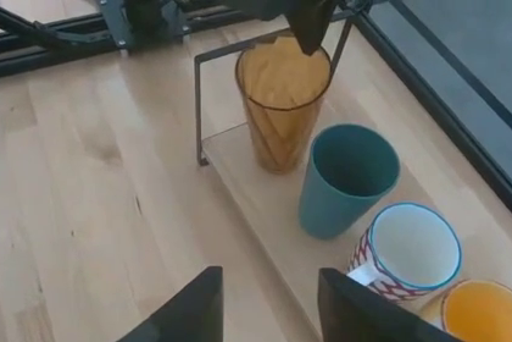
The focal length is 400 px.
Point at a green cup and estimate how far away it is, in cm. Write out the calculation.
Pixel: (352, 172)
Edges: (298, 212), (382, 137)
Size in the image = sqrt((382 - 298)^2 + (212 - 137)^2) = 113 px
Physical size ≈ 12.0 cm
Distance = focal length * physical size / size in the image = 400 * 12.0 / 113 = 42.5 cm
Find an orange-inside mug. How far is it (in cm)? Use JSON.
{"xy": [479, 312], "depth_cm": 37.0}
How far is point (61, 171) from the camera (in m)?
0.524
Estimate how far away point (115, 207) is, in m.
0.506
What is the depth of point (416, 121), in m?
0.628
